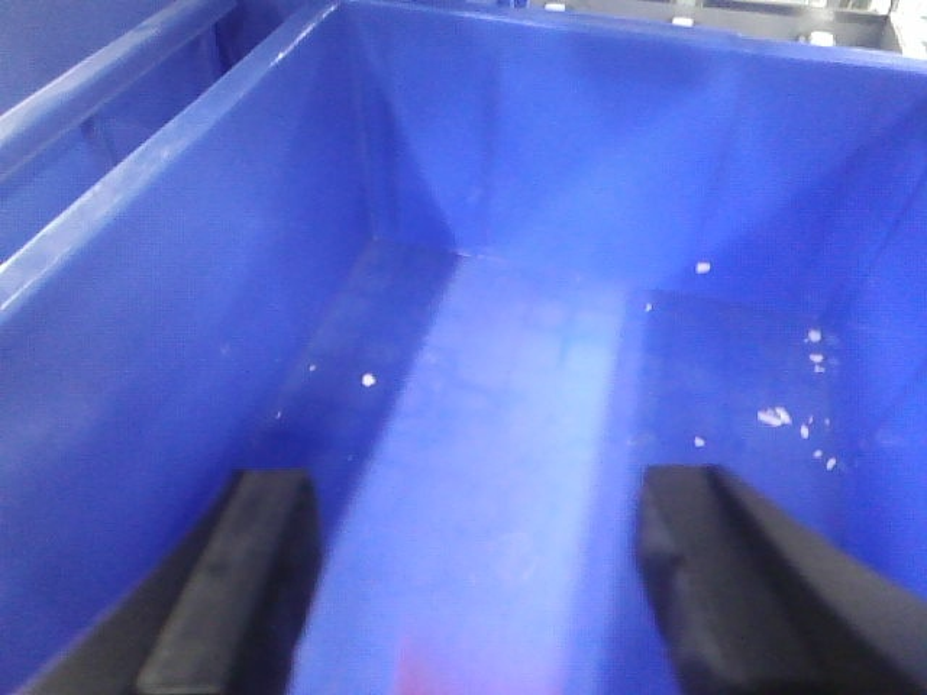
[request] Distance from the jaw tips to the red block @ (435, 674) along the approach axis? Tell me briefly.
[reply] Approximately 13.1cm.
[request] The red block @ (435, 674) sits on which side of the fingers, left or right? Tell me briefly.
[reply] Left, no doubt.
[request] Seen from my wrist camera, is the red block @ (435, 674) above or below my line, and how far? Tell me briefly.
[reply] I'd say 17.8cm down.
